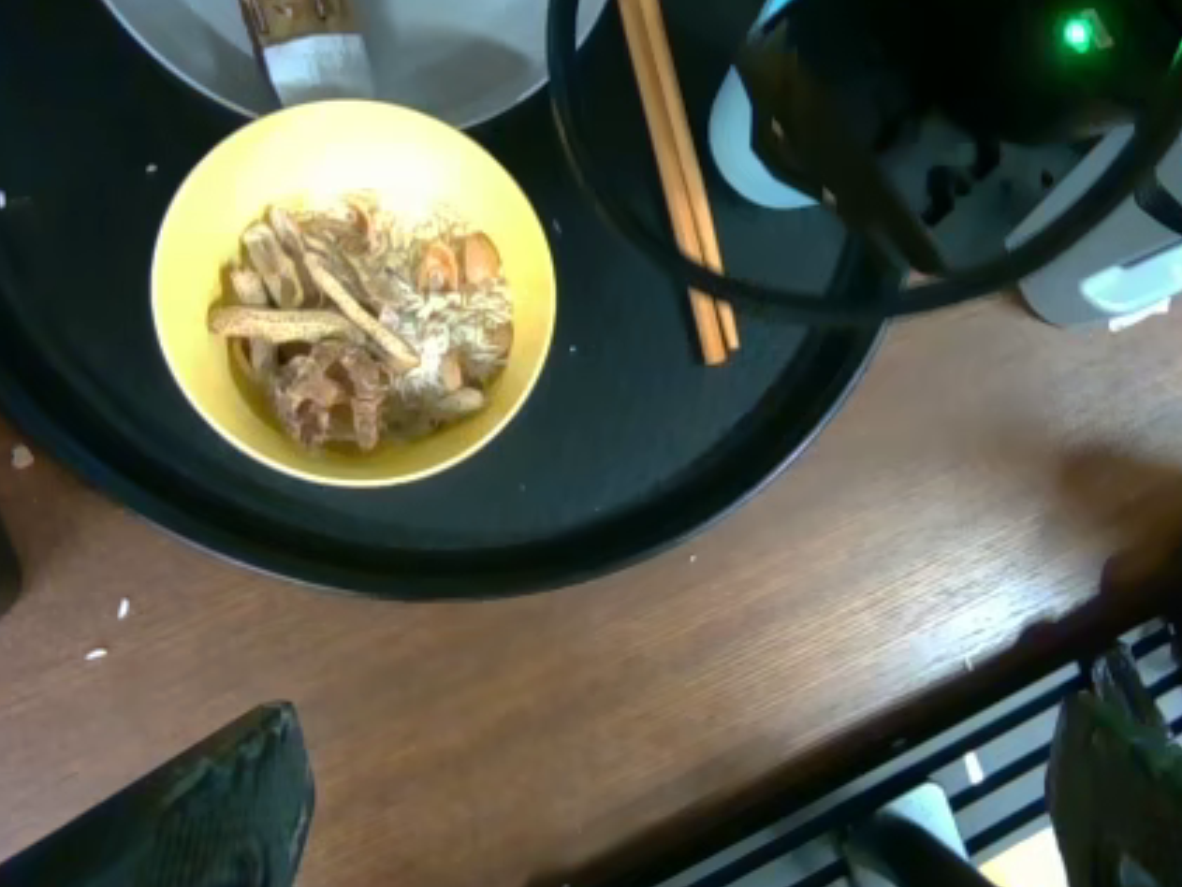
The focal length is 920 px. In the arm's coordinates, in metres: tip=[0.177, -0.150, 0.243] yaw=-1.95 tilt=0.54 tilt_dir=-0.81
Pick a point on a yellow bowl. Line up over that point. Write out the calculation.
Yellow bowl: at (332, 147)
Spot straight below the gripper: (515, 536)
Offset right in the picture ≈ -0.064 m
Offset up in the picture ≈ 0.131 m
Picture right, in the arm's axes = (cos(yaw), sin(yaw)) = (cos(-1.95), sin(-1.95)) = (-0.370, -0.929)
Picture up, in the arm's axes = (-sin(yaw), cos(yaw)) = (0.929, -0.370)
Move = offset right * picture right + offset up * picture up = -0.064 * (-0.370, -0.929) + 0.131 * (0.929, -0.370) = (0.145, 0.011) m
Goal = tip + move = (0.177, -0.150) + (0.145, 0.011) = (0.322, -0.139) m
Length of the move = sqrt(0.145^2 + 0.011^2) = 0.145 m
Lined up already (within 0.02 m)? 0.145 >= 0.02, so no
